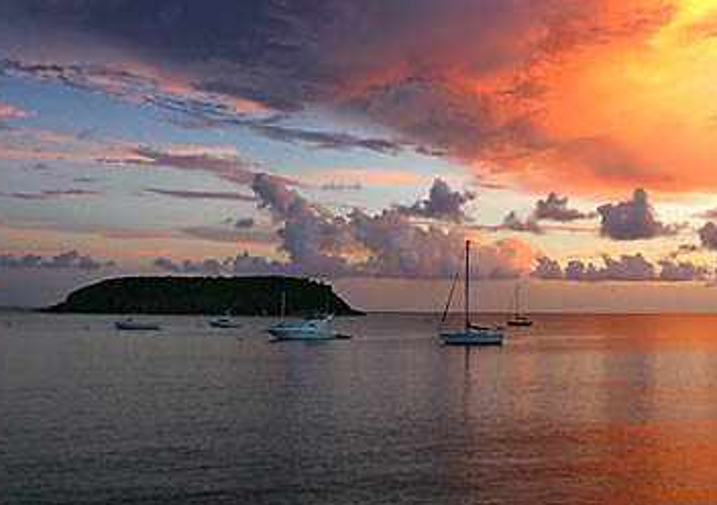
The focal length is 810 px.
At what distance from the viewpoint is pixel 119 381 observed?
79355mm

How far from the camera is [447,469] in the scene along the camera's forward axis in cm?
3729

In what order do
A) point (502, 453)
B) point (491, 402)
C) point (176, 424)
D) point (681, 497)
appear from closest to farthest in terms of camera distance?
point (681, 497) → point (502, 453) → point (176, 424) → point (491, 402)

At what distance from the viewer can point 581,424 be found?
169 feet

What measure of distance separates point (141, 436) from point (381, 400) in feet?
74.5

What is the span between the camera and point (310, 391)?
70732 mm

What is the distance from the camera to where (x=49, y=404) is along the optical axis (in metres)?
62.1

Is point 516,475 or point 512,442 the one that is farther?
point 512,442

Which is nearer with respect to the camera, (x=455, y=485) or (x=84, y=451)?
(x=455, y=485)

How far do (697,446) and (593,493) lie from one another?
47.1ft

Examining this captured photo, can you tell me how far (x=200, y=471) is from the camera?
124 ft

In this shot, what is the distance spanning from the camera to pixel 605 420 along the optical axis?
53.4m

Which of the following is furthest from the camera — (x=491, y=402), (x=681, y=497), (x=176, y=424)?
(x=491, y=402)

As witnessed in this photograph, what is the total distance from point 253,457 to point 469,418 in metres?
18.0

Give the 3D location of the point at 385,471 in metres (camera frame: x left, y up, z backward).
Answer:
(-1.34, -9.72, -37.12)

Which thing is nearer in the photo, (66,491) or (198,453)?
(66,491)

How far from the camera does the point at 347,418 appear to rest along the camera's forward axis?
5439 centimetres

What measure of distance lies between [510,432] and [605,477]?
42.6ft

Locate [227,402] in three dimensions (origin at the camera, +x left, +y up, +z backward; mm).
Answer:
(9573, -11107, -63585)

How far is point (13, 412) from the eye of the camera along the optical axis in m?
57.5

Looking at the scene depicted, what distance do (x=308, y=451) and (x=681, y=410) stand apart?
31441 millimetres

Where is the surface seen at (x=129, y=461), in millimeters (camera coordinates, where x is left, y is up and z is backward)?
(10405, -9580, -40185)

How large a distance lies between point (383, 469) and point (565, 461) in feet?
29.6
